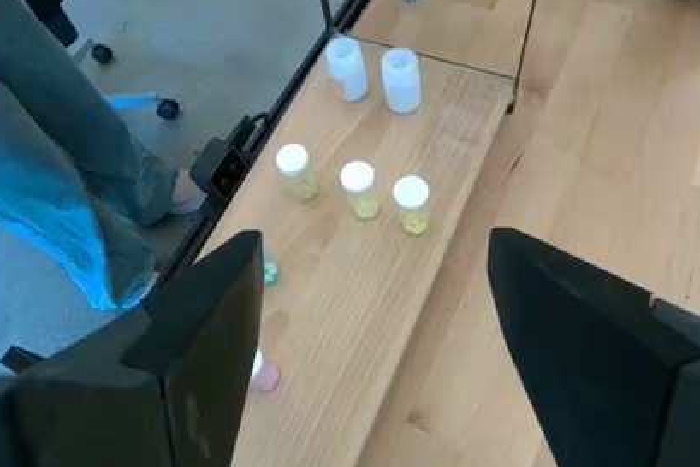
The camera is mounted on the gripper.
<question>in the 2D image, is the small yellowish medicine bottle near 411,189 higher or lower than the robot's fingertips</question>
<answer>higher</answer>
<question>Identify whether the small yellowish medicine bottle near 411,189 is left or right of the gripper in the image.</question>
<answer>right</answer>
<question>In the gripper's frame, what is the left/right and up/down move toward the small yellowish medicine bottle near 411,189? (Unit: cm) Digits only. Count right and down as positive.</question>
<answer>(4.9, 11.0)</answer>
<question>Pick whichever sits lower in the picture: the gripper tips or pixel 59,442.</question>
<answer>pixel 59,442</answer>
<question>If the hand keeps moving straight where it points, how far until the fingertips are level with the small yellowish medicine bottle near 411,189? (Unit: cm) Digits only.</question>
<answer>28.7</answer>
